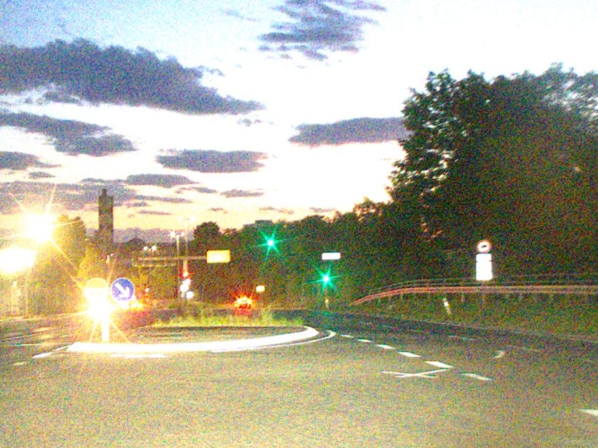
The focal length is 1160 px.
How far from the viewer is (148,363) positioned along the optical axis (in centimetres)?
2290

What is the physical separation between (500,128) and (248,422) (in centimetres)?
5168

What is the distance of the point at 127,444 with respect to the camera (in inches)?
446

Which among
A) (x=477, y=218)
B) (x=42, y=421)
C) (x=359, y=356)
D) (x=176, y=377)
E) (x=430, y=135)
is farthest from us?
(x=430, y=135)

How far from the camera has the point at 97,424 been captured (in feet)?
42.2

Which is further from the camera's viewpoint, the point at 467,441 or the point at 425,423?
the point at 425,423

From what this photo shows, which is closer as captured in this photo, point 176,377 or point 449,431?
point 449,431

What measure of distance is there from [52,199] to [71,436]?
16.8 m

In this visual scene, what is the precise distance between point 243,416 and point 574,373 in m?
9.38

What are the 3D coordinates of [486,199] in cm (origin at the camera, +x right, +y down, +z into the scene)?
(1036, -126, 6592)

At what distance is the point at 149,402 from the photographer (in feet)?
51.2

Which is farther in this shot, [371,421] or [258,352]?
[258,352]

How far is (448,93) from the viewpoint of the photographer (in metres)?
76.9

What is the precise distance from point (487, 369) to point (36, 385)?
8.58 metres

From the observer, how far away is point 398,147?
2990 inches

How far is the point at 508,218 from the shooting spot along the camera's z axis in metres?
64.6

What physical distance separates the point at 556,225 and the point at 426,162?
15075 mm

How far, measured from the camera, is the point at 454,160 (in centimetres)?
6658

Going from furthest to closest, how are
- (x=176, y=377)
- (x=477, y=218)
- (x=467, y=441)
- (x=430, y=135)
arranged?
(x=430, y=135)
(x=477, y=218)
(x=176, y=377)
(x=467, y=441)

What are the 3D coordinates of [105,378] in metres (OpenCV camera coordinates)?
(-3.27, 2.51, 19.42)

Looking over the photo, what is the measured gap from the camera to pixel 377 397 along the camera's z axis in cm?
1631

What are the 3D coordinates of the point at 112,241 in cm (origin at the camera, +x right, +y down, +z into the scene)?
(-463, 40, 2852)

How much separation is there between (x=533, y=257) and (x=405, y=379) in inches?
1656
